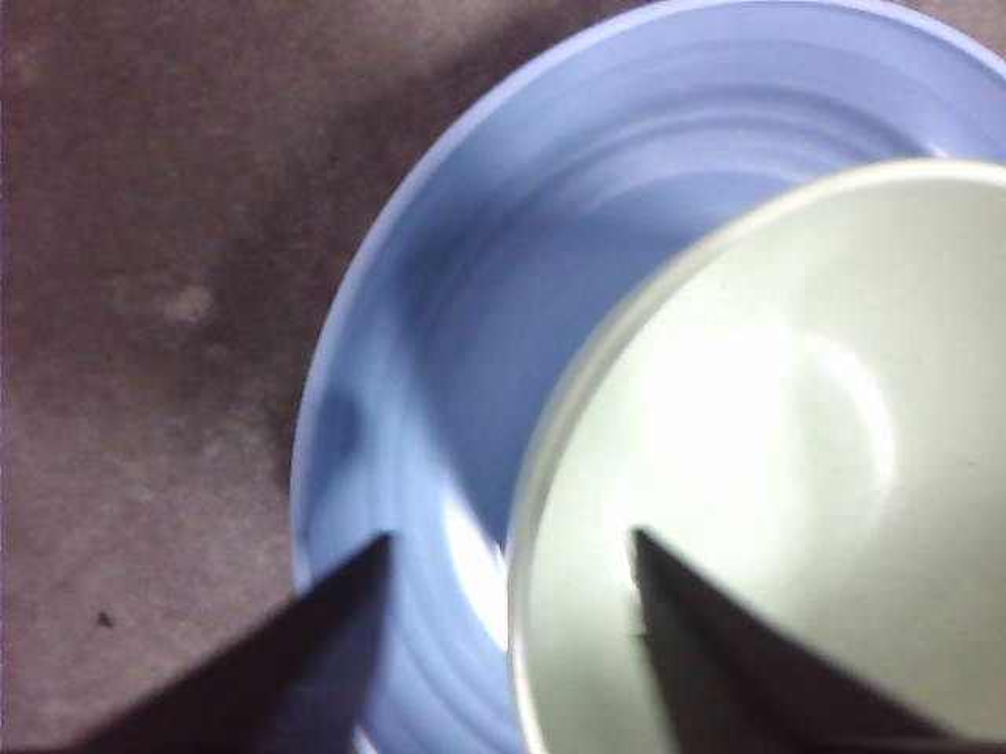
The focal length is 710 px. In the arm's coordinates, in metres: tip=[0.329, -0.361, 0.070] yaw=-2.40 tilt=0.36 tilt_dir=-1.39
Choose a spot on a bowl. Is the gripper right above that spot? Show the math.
Bowl: pixel (786, 473)
Where the gripper would land: (520, 549)
Offset right in the picture ~ 0.071 m
Offset up in the picture ~ 0.005 m
Picture right, in the arm's axes = (cos(yaw), sin(yaw)) = (cos(-2.40), sin(-2.40)) = (-0.737, -0.675)
Picture up, in the arm's axes = (-sin(yaw), cos(yaw)) = (0.675, -0.737)
Move = offset right * picture right + offset up * picture up = 0.071 * (-0.737, -0.675) + 0.005 * (0.675, -0.737) = (-0.049, -0.052) m
Target = tip + move = (0.329, -0.361) + (-0.049, -0.052) = (0.280, -0.413) m
Length of the move = sqrt((-0.049)**2 + (-0.052)**2) = 0.071 m
Lined up (within 0.02 m)? 0.071 >= 0.02, so no
